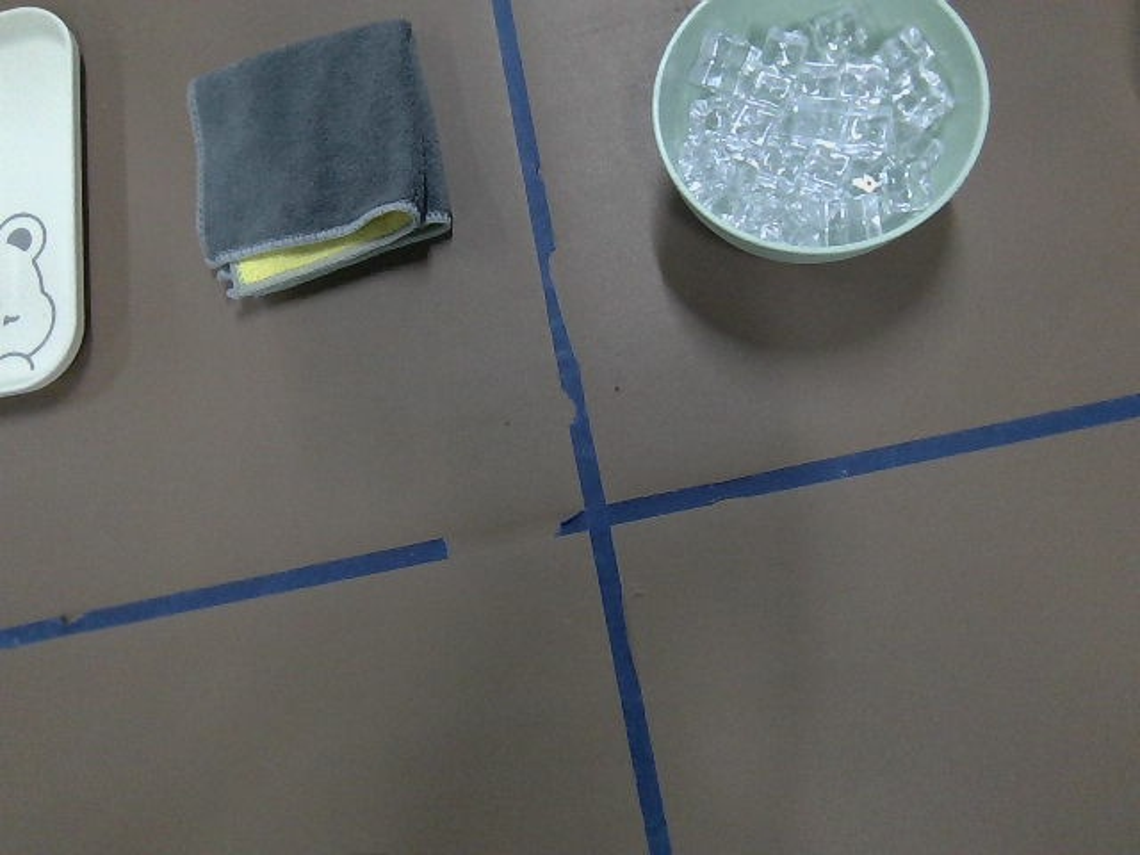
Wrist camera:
The width across the grey cloth works out to 13 centimeters.
